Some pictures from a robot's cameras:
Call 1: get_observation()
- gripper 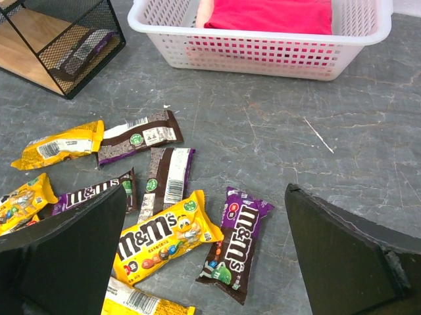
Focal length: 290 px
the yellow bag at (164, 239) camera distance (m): 0.31
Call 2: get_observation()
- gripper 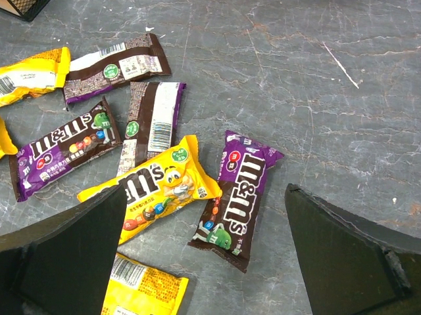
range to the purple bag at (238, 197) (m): 0.24
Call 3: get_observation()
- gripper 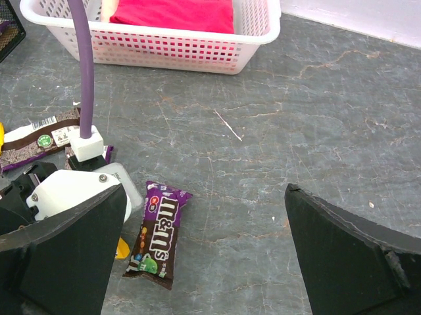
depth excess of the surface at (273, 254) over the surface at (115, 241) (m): 0.22
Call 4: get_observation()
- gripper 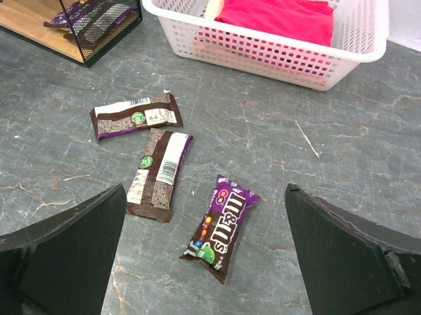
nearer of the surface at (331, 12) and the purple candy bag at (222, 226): purple candy bag at (222, 226)
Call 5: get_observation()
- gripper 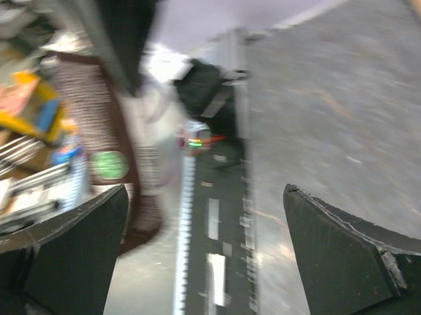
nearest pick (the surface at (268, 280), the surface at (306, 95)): surface at (268, 280)
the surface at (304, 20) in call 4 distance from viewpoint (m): 0.48
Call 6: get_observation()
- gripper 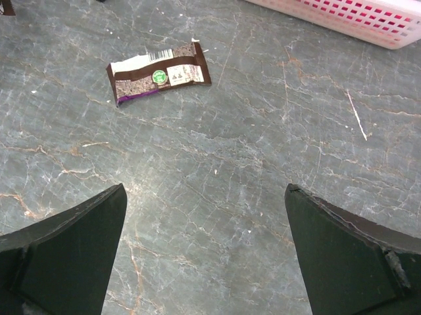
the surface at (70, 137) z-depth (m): 0.36
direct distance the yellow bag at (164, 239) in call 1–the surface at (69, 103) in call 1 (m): 0.31
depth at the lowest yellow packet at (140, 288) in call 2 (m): 0.24
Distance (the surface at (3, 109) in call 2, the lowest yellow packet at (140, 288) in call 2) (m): 0.27
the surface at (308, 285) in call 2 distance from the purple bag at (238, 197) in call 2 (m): 0.13
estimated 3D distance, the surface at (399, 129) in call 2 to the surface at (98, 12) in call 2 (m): 0.38
